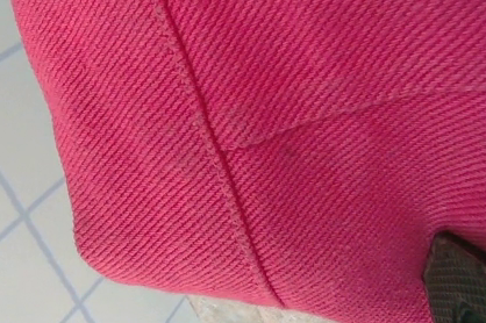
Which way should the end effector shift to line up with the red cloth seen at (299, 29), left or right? Right, I think.
